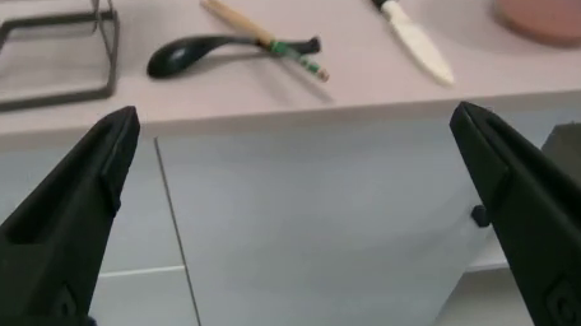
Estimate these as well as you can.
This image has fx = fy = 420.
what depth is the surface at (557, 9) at Depth: 0.395m.
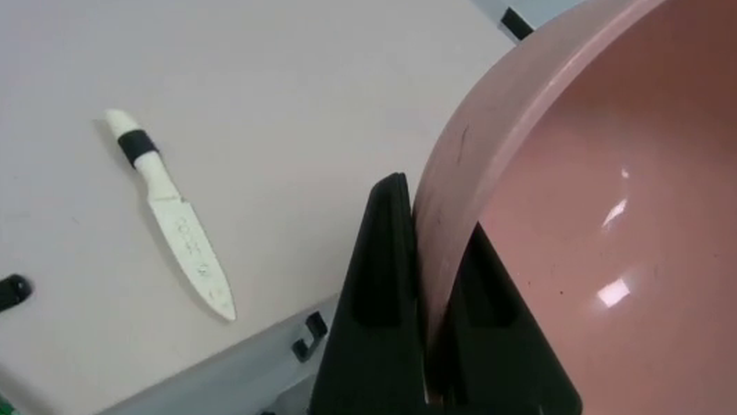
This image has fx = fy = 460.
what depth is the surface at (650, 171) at Depth: 0.149m.
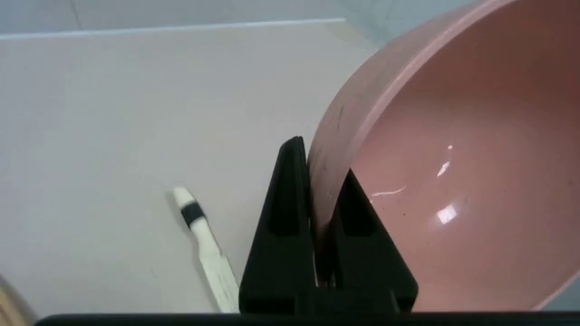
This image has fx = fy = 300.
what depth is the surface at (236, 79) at Depth: 0.570m.
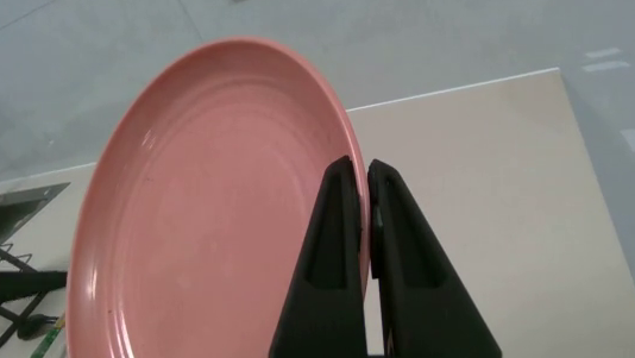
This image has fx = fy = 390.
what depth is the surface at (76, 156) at Depth: 1.162m.
